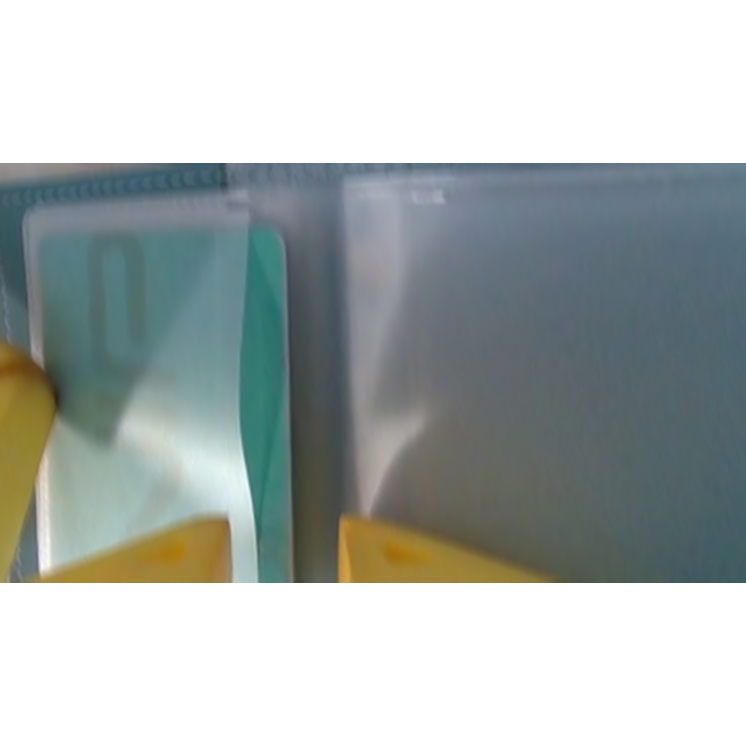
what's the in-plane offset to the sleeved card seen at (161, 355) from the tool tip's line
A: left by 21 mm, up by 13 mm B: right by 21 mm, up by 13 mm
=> A
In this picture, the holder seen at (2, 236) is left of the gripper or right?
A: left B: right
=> A
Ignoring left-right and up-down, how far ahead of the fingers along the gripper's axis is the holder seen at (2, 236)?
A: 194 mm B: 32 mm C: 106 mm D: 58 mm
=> D
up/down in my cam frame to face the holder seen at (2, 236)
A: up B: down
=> A
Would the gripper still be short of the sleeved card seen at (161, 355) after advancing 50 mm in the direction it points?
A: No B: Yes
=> A
